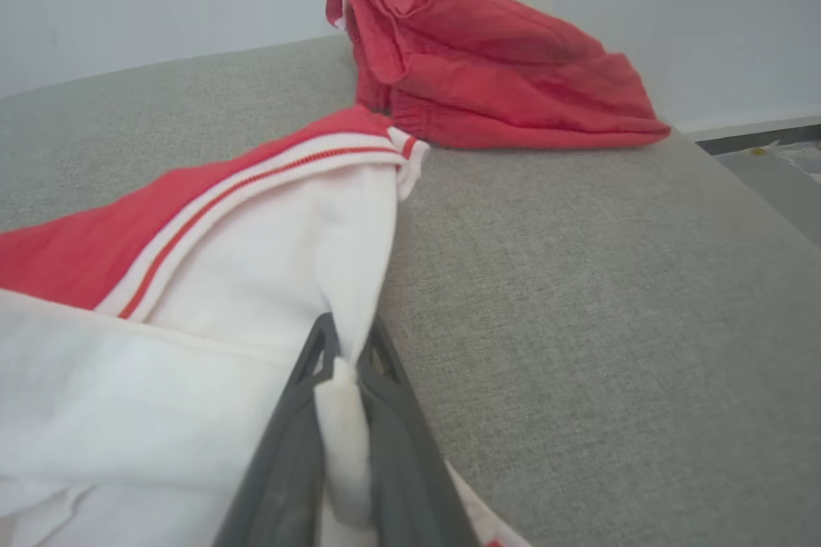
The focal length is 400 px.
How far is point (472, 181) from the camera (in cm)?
18.8
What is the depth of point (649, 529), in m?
0.104
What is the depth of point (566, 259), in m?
0.159
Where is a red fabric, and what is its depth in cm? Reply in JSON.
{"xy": [489, 78], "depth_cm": 18.6}
